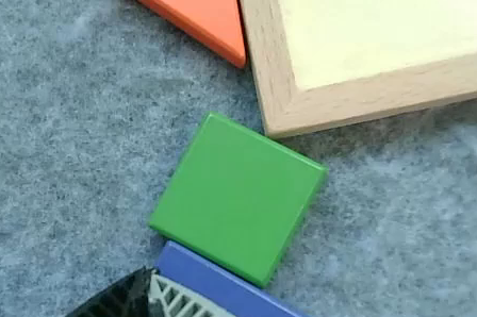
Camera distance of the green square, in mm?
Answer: That's 125 millimetres.
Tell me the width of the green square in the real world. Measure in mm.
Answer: 34 millimetres or so.
